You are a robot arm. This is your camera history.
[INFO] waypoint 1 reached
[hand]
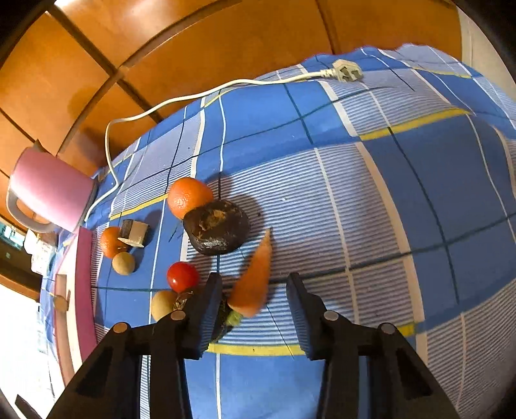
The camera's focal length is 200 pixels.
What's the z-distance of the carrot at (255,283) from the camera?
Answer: approximately 0.119 meters
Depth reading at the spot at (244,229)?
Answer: approximately 0.136 meters
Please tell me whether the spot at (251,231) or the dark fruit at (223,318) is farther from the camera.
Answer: the spot at (251,231)
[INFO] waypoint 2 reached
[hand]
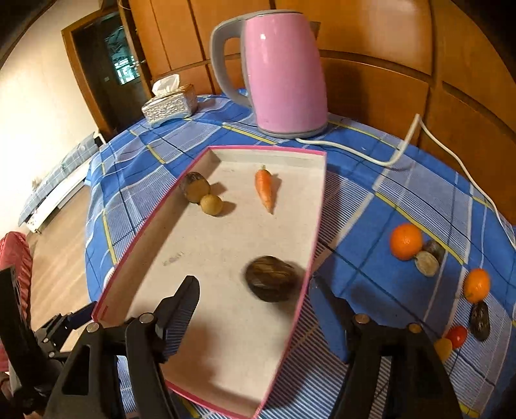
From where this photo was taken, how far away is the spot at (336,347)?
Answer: approximately 0.068 meters
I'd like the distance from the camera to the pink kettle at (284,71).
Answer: approximately 0.237 meters
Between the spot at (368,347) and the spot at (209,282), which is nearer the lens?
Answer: the spot at (368,347)
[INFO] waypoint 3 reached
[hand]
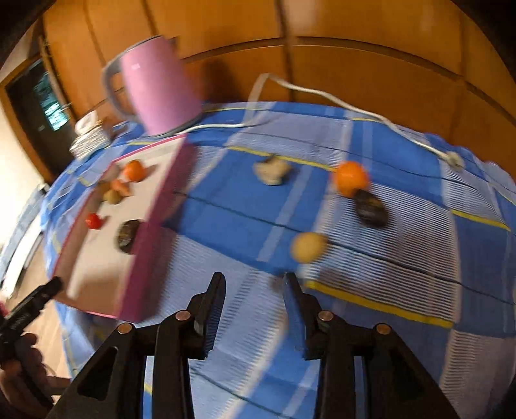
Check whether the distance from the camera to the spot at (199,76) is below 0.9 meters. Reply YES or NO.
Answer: YES
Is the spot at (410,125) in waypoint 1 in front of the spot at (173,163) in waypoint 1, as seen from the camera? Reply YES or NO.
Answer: YES
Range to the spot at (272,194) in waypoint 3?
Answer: approximately 0.226 meters
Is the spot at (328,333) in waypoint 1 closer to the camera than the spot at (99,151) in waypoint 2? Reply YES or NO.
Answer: YES
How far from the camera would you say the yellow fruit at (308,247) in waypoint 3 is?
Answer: approximately 0.159 meters
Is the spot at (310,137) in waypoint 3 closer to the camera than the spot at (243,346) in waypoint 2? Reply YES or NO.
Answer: NO
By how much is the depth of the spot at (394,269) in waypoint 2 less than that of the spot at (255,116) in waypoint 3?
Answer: 0.195 meters
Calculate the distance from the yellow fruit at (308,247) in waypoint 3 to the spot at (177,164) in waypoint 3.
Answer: approximately 0.217 meters
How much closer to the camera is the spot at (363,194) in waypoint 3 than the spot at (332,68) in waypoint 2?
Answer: 0.146 meters
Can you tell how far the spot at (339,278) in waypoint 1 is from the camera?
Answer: approximately 0.111 meters
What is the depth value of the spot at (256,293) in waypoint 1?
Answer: approximately 0.115 meters
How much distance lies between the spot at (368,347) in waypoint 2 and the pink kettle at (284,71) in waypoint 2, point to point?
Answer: approximately 0.337 meters
